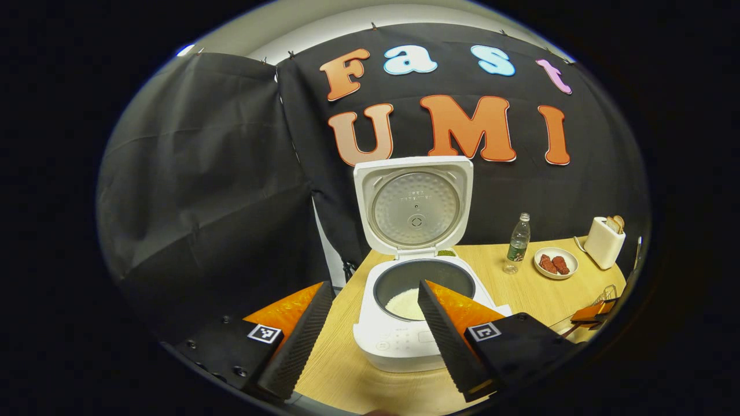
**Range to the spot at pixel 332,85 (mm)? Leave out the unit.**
744

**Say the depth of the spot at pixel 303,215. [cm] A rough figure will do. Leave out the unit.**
97

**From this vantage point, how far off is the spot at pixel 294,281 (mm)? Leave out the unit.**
877

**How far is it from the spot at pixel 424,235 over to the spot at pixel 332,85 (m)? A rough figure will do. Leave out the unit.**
0.92

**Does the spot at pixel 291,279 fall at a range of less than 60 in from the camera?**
Yes

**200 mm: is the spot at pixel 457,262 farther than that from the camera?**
Yes

